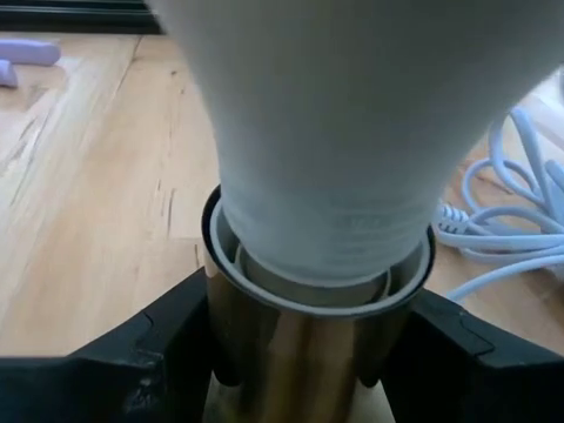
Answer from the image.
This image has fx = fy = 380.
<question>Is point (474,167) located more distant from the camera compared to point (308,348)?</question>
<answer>Yes</answer>
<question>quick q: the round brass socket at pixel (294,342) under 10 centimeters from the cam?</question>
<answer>Yes</answer>
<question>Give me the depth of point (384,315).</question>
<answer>The depth is 6.7 centimeters.</answer>
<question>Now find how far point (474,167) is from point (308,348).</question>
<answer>I'd say 19.4 centimeters.</answer>
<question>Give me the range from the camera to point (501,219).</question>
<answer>Somewhere near 19.0 centimeters.</answer>
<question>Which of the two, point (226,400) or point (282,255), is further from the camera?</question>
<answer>That would be point (226,400).</answer>
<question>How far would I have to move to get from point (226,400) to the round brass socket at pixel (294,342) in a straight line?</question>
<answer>Somewhere around 3.4 centimeters.</answer>
